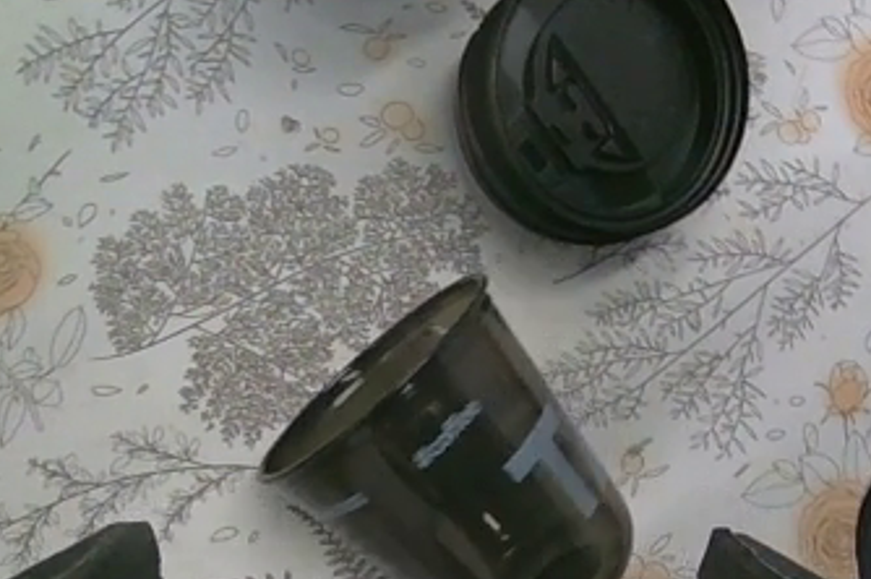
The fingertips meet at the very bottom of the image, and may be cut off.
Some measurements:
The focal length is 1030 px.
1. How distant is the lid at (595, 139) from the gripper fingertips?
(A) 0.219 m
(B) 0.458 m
(A)
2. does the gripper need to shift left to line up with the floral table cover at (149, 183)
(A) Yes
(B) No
(A)
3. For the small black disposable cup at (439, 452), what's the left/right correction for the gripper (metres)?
right: 0.001 m
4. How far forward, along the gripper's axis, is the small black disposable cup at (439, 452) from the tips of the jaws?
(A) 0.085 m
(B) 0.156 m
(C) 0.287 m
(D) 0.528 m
(A)
